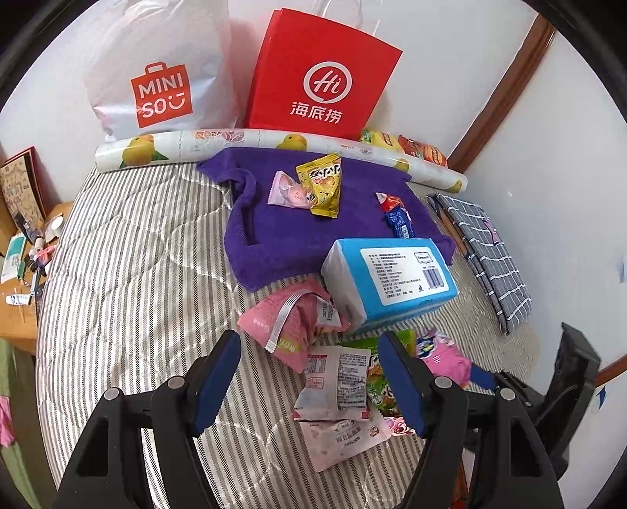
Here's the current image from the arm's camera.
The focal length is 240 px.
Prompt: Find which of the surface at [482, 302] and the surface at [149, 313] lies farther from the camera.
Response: It would be the surface at [482, 302].

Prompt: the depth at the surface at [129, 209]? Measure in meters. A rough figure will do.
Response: 0.25 metres, roughly.

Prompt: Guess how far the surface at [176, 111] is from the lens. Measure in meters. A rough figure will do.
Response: The camera is 0.26 metres from the surface at [176, 111].

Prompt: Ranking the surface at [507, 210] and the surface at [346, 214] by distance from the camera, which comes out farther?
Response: the surface at [507, 210]

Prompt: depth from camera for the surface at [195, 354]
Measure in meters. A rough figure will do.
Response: Approximately 0.19 metres.

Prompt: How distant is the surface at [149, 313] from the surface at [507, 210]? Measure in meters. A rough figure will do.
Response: Around 0.89 metres, point to point.

